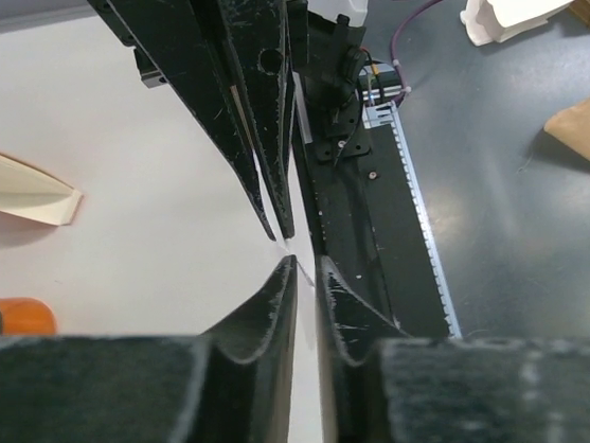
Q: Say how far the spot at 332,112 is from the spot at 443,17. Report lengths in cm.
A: 23.9 cm
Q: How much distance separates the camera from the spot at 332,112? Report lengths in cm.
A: 53.5 cm
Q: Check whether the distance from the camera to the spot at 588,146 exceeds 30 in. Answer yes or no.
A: no
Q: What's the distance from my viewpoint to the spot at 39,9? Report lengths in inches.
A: 27.5 in
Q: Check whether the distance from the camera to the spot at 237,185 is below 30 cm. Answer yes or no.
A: no
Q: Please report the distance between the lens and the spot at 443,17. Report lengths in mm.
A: 591 mm
